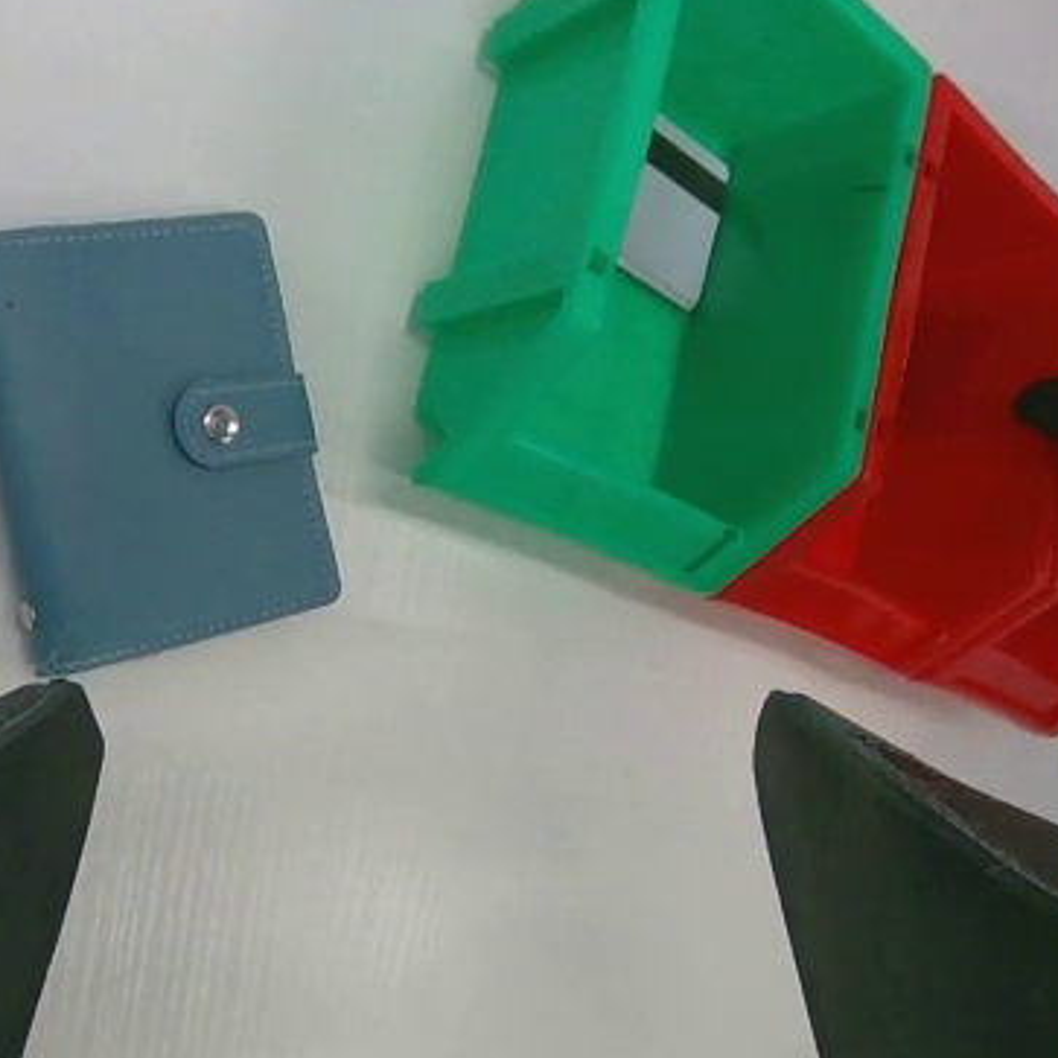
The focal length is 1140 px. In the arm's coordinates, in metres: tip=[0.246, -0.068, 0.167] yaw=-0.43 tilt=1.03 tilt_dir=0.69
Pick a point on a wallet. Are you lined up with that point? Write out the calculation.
Wallet: at (141, 394)
Spot straight below the gripper: (70, 637)
Offset right in the image ≈ 0.016 m
Offset up in the image ≈ 0.058 m
Image right, in the arm's axes = (cos(yaw), sin(yaw)) = (cos(-0.43), sin(-0.43)) = (0.909, -0.417)
Image up, in the arm's axes = (-sin(yaw), cos(yaw)) = (0.417, 0.909)
Move = offset right · image right + offset up · image up = 0.016 · (0.909, -0.417) + 0.058 · (0.417, 0.909) = (0.039, 0.046) m
Goal = tip + move = (0.246, -0.068) + (0.039, 0.046) = (0.285, -0.022) m
Length of the move = √(0.039² + 0.046²) = 0.060 m
Lined up (within 0.02 m)? 0.060 ≥ 0.02, so no
